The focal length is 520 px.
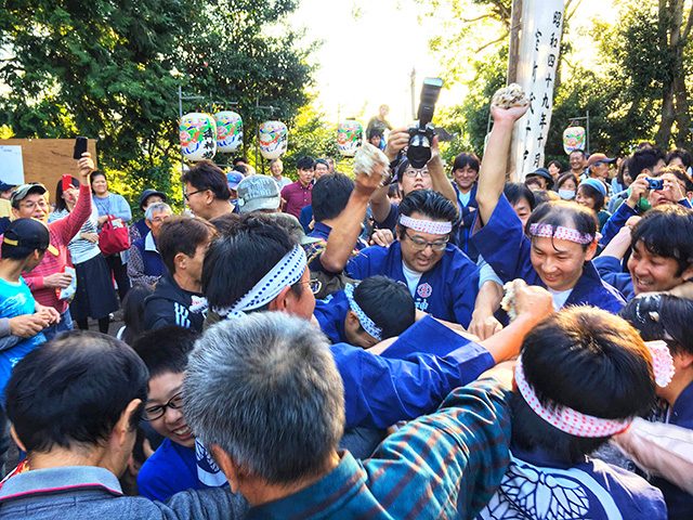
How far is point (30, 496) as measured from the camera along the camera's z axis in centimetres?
107

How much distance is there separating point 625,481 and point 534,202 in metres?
2.99

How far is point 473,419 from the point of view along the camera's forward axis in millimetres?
1186

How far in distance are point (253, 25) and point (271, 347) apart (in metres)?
14.9

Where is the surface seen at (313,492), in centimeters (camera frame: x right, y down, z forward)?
(-6, 43, 95)

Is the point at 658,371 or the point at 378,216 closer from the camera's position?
the point at 658,371

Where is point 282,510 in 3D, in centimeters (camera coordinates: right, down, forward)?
(-12, 46, 95)

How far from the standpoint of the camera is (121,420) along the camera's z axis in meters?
1.27

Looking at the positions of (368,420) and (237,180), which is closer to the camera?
(368,420)

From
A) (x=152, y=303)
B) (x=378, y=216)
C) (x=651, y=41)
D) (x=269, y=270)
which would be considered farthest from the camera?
(x=651, y=41)

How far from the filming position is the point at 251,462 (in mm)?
958

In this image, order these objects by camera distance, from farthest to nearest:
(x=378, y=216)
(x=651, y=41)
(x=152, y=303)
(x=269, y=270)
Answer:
(x=651, y=41) → (x=378, y=216) → (x=152, y=303) → (x=269, y=270)

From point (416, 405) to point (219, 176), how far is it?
2.67 metres

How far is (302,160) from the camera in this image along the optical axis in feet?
27.3

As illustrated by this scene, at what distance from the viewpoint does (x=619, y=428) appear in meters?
1.17

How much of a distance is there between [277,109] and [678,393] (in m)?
13.7

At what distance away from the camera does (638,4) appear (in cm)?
1672

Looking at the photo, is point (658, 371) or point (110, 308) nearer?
point (658, 371)

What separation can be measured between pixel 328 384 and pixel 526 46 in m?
6.61

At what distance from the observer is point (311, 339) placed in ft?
3.45

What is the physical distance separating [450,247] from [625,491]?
184 centimetres

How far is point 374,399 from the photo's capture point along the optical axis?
1.30m

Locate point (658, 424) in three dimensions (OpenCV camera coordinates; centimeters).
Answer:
(85, 45, 140)
